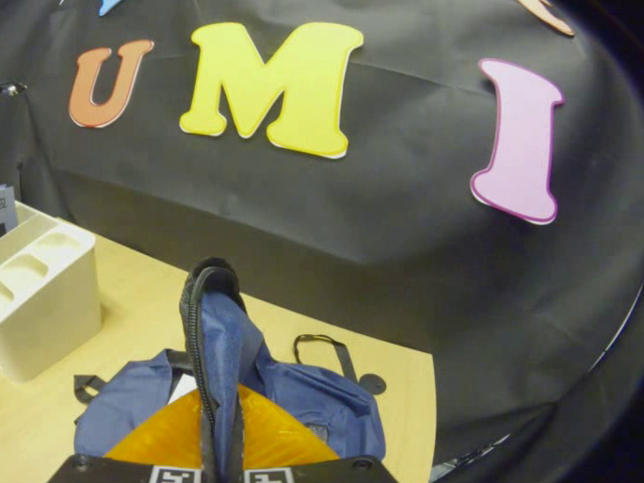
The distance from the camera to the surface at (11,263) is 25.9 centimeters.
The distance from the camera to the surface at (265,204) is 59.4 centimeters.
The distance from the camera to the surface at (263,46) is 49.9 centimeters.
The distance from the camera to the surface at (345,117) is 51.6 centimeters.
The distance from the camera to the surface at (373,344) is 61.1 centimeters.
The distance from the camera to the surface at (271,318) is 60.3 centimeters.
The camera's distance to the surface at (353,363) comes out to 53.9 centimeters.
